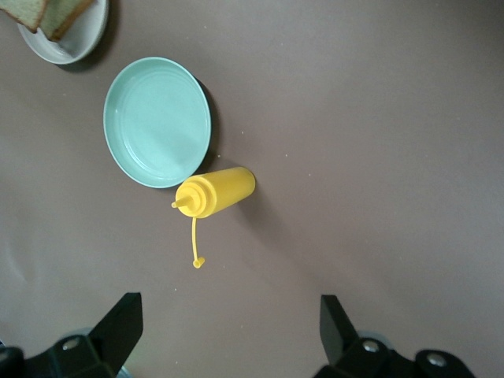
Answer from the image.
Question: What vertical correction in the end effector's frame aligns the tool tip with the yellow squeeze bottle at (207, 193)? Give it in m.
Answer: Up 0.036 meters

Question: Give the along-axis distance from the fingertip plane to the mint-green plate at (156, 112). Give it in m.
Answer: 0.346 meters

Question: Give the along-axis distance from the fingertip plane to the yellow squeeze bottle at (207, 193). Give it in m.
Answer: 0.178 meters

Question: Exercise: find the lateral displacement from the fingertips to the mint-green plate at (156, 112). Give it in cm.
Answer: Left 14.3 centimeters

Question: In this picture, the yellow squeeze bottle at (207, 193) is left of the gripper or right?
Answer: Left

